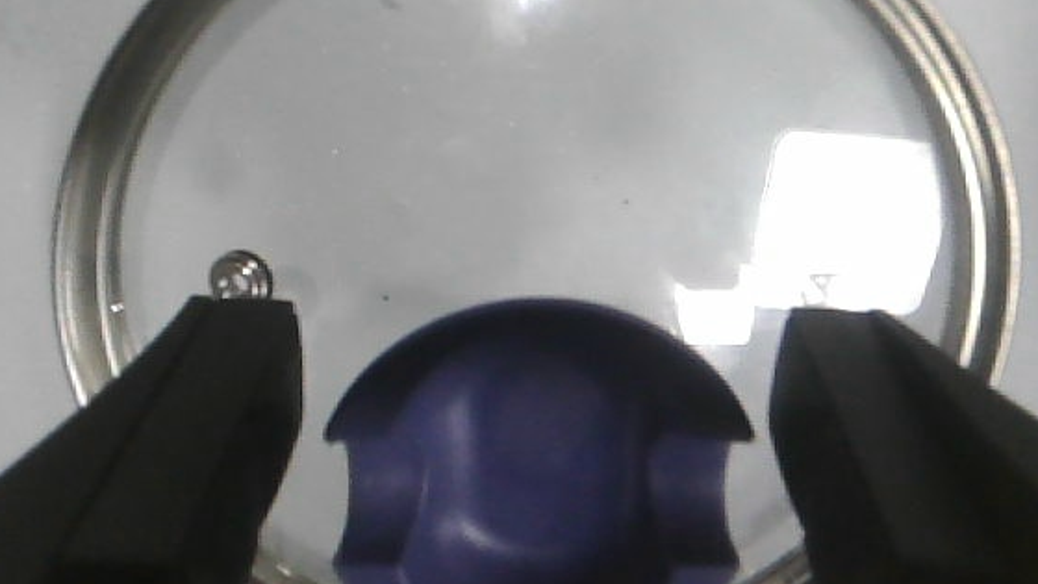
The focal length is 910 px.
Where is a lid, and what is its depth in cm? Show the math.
Location: (521, 62)
Endpoints: (58, 233), (1012, 233)
Size in the image = 1012 - 58 = 954 px
Physical size ~ 17.7 cm
Distance from the camera = focal length * physical size / size in the image = 910 * 17.7 / 954 = 16.9 cm
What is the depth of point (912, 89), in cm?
16.6
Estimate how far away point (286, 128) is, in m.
0.166
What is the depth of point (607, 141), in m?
0.168
